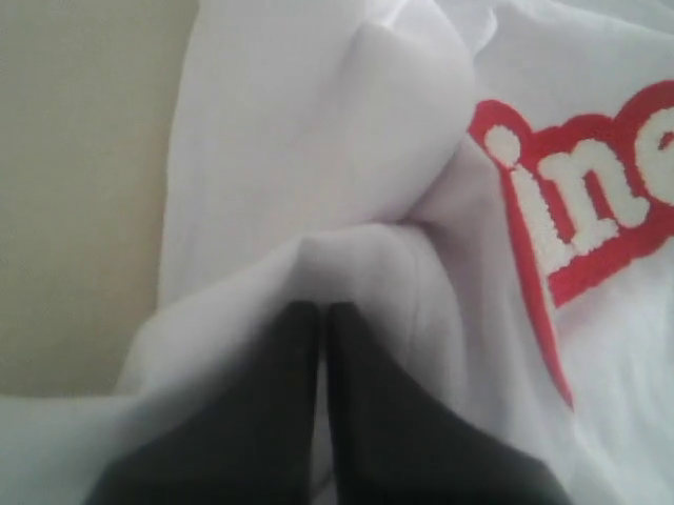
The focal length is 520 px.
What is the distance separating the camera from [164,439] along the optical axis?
62 millimetres

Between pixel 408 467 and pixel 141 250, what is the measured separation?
0.115 m

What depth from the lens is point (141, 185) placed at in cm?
15.2

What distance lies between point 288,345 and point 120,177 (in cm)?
8.6

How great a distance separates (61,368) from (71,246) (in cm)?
3.2

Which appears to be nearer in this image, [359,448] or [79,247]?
[359,448]

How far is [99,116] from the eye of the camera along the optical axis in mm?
151

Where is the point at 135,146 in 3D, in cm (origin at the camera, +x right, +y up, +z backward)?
(-5.9, 2.4, -15.4)

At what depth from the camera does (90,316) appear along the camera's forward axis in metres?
0.143

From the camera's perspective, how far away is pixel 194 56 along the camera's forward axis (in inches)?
6.36

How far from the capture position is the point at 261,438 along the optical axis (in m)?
0.063

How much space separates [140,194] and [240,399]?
95 mm

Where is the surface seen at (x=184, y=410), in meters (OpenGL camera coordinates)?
(-0.035, -0.043, -0.123)

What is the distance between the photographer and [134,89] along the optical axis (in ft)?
0.514

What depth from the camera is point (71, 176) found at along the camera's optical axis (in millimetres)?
146

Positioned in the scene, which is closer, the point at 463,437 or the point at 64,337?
the point at 463,437

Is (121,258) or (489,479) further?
(121,258)

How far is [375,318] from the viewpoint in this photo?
134 millimetres

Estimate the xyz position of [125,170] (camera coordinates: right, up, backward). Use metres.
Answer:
(-0.061, 0.017, -0.151)

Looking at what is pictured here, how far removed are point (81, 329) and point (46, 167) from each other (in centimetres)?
4.5
